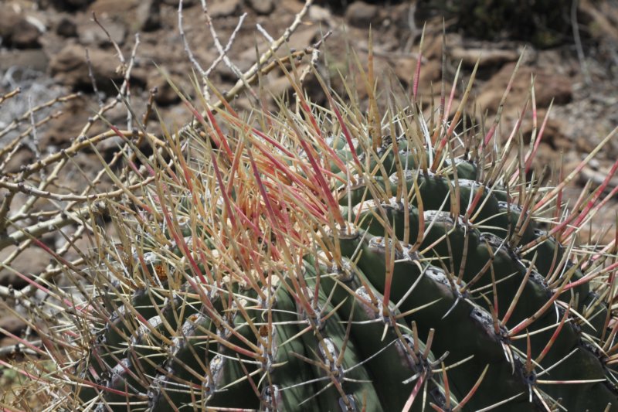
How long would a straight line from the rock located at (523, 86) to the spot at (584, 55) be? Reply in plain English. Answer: About 24.3 centimeters, straight-line.
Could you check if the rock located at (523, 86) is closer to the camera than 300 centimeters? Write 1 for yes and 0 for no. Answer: 1
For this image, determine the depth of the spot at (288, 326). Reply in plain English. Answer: 87.7 centimeters, roughly.
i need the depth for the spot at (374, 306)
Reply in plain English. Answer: Roughly 86.6 centimeters from the viewpoint.
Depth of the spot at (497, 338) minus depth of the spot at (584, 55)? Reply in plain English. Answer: -100.8 centimeters, approximately.
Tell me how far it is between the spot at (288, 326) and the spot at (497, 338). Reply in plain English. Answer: Close to 17.6 centimeters.
